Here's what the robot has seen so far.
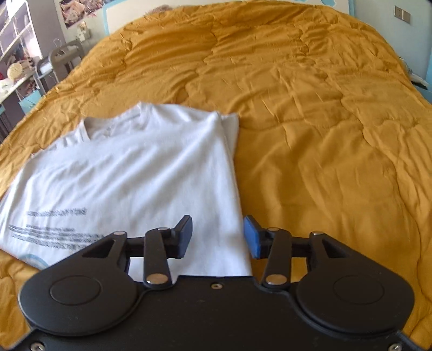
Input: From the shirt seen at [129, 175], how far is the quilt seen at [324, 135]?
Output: 28.7 centimetres
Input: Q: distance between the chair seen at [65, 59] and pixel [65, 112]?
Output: 73.6 centimetres
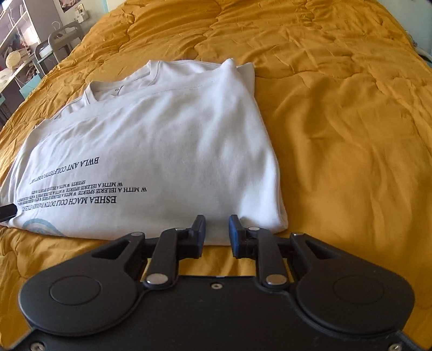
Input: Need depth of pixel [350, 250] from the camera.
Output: 10.2 centimetres
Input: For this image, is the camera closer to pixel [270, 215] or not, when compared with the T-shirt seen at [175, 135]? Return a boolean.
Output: true
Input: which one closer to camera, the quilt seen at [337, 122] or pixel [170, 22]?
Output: the quilt seen at [337, 122]
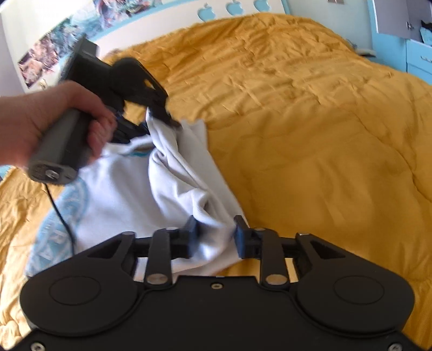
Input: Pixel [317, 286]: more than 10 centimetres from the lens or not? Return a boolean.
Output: false
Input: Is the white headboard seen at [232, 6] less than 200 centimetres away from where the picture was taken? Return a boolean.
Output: true
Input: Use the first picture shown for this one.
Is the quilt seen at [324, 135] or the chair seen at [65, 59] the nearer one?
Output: the quilt
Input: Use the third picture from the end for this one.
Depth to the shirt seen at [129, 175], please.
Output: 25.5 centimetres
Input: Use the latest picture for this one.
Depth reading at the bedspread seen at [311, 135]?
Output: 22.9 centimetres
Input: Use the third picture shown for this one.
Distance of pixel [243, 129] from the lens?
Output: 29.0 centimetres
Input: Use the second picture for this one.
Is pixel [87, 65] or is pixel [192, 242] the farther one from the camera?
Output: pixel [87, 65]
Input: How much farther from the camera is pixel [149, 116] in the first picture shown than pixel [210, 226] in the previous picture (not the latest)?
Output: 22.8 centimetres
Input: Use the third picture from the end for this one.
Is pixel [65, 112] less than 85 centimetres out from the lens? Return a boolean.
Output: true
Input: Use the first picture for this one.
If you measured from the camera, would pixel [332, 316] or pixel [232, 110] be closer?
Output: pixel [332, 316]
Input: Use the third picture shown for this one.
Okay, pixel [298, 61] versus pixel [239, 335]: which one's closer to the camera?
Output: pixel [239, 335]
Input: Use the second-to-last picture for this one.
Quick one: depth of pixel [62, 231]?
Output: 15.0 centimetres
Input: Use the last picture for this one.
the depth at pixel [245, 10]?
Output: 86.2 centimetres
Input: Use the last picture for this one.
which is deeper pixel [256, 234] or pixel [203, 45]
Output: pixel [203, 45]
